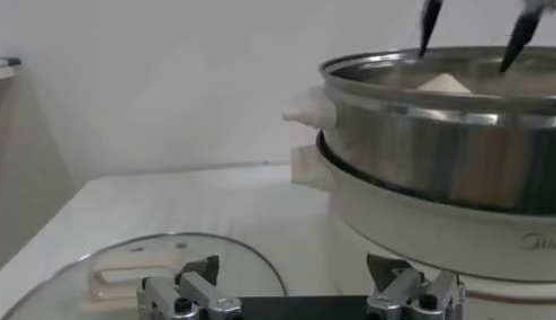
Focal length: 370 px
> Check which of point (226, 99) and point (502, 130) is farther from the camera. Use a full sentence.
When point (226, 99) and point (502, 130) are compared by camera distance, the farther is point (226, 99).
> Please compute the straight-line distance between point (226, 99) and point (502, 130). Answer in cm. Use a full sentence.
The straight-line distance between point (226, 99) and point (502, 130) is 52.0 centimeters.
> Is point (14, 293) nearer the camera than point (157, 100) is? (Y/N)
Y.
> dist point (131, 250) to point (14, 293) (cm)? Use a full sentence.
As the crow flies, point (131, 250) to point (14, 293) is 13.2 centimeters.
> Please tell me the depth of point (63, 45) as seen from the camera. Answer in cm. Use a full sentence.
Measured from the camera, point (63, 45) is 63.3 centimeters away.
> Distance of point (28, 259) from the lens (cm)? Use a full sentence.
In this image, the depth of point (28, 259) is roughly 46.9 centimeters.
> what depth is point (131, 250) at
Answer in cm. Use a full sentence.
The camera sees point (131, 250) at a depth of 46.3 centimeters.
